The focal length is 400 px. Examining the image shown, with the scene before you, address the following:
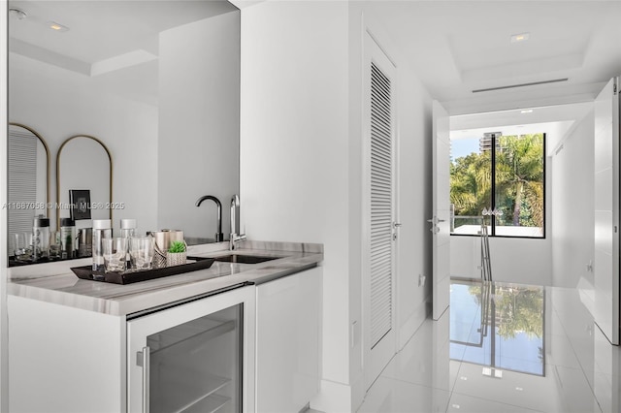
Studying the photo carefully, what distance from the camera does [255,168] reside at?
2.40 m

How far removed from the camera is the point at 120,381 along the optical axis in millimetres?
1102

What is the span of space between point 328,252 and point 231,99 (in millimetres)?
1109

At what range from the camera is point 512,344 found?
3291mm

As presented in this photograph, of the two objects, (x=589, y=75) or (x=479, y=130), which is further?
(x=479, y=130)

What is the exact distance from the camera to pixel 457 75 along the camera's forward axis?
3846 mm

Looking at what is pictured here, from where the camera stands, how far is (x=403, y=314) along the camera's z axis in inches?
129

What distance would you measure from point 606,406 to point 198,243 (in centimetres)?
249

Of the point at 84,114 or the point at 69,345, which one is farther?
the point at 84,114

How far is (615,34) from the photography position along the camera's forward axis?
300 cm

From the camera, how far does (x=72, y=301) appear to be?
1180 mm

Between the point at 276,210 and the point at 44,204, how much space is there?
1.16 m

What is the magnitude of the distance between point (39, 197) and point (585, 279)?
5635 mm

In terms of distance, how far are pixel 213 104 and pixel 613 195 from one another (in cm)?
324

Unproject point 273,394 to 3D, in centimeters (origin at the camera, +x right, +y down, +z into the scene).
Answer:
(-17, 83, 176)

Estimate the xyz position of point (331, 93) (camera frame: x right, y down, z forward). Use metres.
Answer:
(0.11, -0.62, 2.18)

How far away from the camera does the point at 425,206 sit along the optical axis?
4.19m

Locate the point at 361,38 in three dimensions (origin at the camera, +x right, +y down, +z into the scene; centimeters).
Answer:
(30, -100, 234)

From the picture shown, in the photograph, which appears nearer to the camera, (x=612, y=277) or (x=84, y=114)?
(x=84, y=114)

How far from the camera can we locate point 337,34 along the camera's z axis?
2.15 metres

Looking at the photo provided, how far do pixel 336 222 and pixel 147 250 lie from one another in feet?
3.30

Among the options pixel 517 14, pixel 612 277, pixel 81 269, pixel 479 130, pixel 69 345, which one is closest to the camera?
pixel 69 345

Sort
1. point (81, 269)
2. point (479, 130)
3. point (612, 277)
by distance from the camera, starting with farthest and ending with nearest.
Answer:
point (479, 130), point (612, 277), point (81, 269)
